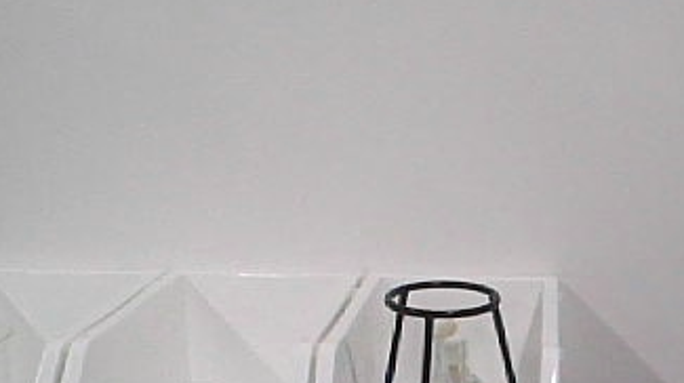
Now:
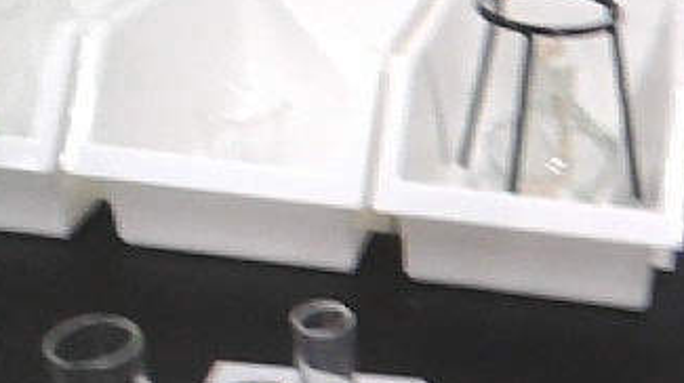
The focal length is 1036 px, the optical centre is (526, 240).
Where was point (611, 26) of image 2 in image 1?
[493, 306]
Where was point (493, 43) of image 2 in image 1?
[399, 328]
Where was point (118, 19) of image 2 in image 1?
[94, 334]
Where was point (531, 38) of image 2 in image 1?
[429, 321]
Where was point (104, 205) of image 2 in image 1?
out of view
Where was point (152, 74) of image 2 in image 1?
[117, 378]
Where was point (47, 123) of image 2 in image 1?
out of view
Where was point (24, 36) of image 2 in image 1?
[8, 358]
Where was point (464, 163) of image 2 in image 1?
out of view
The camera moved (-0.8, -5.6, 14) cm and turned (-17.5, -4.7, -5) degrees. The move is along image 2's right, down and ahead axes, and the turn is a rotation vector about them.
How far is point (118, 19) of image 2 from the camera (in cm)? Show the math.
In image 1: (94, 334)
Lens distortion: small
Without the rotation = (94, 334) rotated by (17.5, 4.7, 5) degrees = (189, -19)
Disparity in x = 189 − 118 = 71 px
Pixels from centre = 189 − 526 = -337 px
Depth = (focal length × move right − pixels from centre × move ahead) ÷ disparity = (1036 × (-0.8) − (-337) × 14) ÷ 71 = (-828.8 − (-4718)) ÷ 71 = 3889.2 ÷ 71 = 54.8 cm
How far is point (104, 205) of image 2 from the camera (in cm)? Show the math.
In image 1: out of view, so can't triangulate
Depth ≈ 60.6 cm
